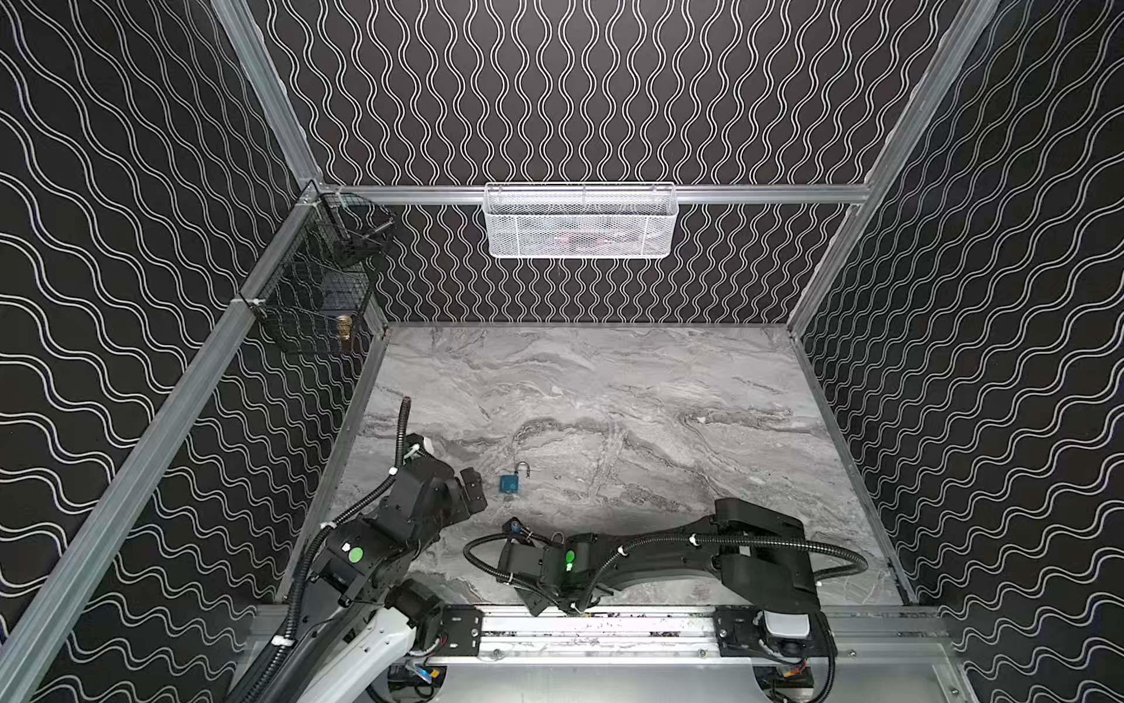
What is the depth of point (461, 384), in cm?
109.6
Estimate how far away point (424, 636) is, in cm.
66.2
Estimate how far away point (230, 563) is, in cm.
71.1
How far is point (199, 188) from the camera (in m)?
0.646
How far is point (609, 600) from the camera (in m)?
0.798
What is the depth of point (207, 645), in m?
0.666
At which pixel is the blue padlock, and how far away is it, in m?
(512, 484), 0.923 m
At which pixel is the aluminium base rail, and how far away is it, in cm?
(576, 635), 76.6 cm
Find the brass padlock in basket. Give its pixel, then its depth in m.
(343, 320), 0.823 m
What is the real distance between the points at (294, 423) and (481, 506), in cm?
48.4
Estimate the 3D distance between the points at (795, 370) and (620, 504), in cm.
59.8
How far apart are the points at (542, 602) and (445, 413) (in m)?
0.515
